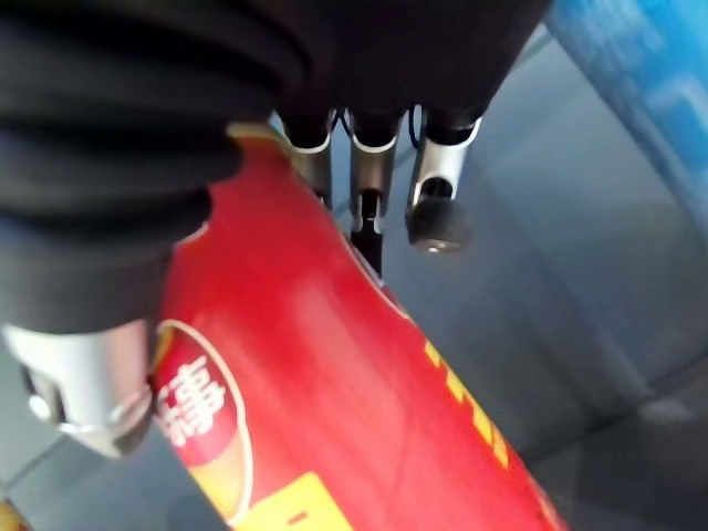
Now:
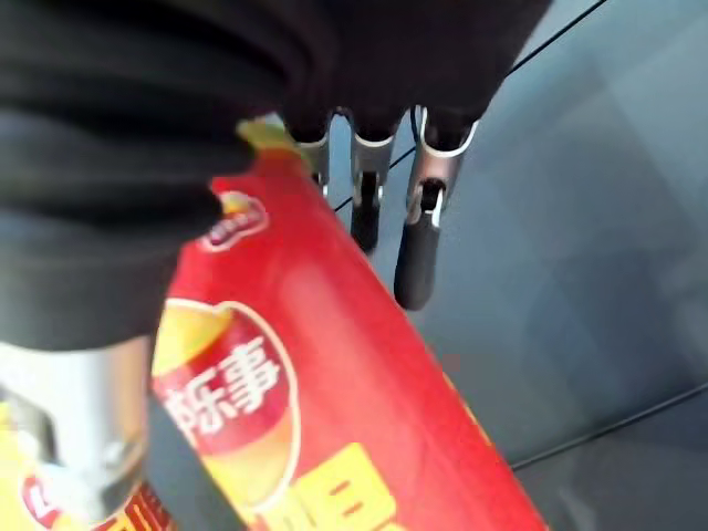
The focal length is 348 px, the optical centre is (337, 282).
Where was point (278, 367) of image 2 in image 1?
moved
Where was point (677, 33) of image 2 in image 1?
[542, 120]
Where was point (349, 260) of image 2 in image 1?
moved
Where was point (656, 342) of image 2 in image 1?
[548, 390]
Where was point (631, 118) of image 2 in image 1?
[505, 197]
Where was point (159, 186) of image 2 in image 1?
on the gripper
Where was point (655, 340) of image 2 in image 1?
[547, 388]
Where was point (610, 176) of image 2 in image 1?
[492, 247]
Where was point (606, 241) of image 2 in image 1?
[496, 303]
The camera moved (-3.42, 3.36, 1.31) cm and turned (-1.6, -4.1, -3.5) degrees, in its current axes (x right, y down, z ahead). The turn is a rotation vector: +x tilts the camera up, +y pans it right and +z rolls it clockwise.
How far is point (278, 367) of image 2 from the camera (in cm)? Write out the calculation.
Match in image 1: it moved, so can't triangulate
Depth by eye ≈ 7.0 cm
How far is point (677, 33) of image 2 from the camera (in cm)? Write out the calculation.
Match in image 1: (542, 120)
Lens distortion: too large to triangulate
Depth by eye ≈ 15.5 cm
